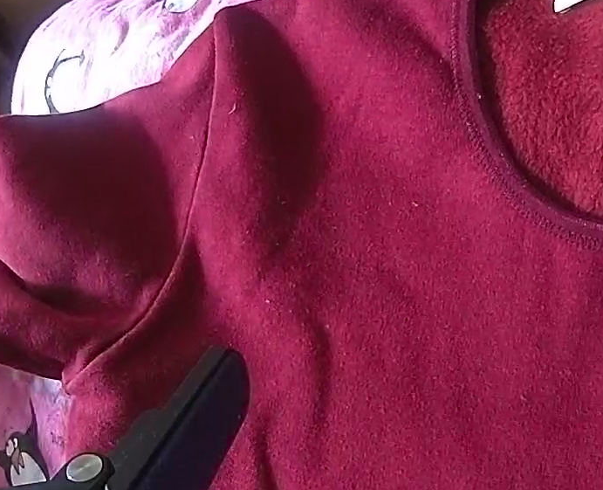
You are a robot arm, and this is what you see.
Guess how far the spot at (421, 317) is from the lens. The spot at (421, 317) sits about 16.7 centimeters away.
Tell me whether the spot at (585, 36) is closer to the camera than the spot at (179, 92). Yes
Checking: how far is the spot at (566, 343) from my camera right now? It's roughly 14.3 centimeters from the lens.
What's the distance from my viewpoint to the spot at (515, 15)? Roughly 16.4 centimeters.
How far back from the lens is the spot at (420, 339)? Around 16.5 centimeters.
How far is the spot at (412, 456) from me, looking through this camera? Looks like 15.2 centimeters.
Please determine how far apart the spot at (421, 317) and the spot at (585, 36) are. Approximately 10.5 centimeters.
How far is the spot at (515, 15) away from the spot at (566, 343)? Looks like 11.3 centimeters.
